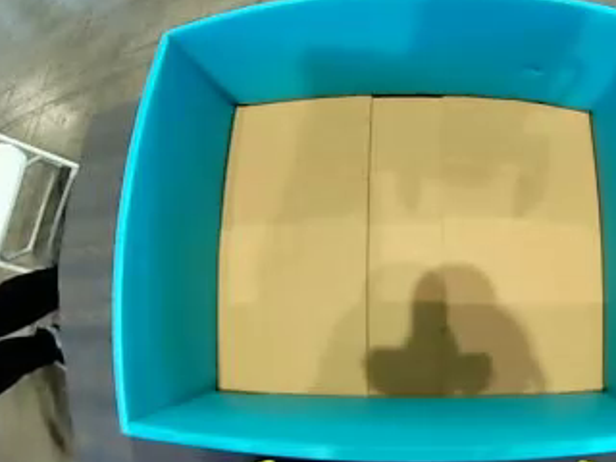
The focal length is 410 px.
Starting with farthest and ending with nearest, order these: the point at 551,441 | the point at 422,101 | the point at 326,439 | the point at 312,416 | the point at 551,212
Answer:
the point at 422,101 > the point at 551,212 > the point at 312,416 > the point at 326,439 > the point at 551,441

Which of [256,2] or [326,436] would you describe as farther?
[256,2]

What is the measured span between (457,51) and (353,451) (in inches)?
11.76

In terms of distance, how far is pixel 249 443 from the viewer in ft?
0.687

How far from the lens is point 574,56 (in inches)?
10.10

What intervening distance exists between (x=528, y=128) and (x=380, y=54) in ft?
0.498

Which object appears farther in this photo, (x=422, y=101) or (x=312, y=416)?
(x=422, y=101)

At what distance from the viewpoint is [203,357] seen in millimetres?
349

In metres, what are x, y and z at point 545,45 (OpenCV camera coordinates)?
(0.168, -0.157, 0.257)

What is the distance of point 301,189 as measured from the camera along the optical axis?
14.89 inches

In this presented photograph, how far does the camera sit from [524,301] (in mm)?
303

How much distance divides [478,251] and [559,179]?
103 millimetres

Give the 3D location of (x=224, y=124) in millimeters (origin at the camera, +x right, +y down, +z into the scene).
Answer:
(-89, -109, 401)

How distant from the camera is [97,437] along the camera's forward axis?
16.06 inches

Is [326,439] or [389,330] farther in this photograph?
[389,330]

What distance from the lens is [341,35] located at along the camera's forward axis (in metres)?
0.300

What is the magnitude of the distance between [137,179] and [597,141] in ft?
1.274

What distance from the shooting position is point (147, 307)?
11.14 inches

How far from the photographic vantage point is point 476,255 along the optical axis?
0.323 metres

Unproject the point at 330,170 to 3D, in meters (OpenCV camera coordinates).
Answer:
(0.019, -0.056, 0.374)

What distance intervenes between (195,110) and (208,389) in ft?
0.814

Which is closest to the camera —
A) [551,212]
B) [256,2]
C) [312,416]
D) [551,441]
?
[551,441]

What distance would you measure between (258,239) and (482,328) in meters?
0.215
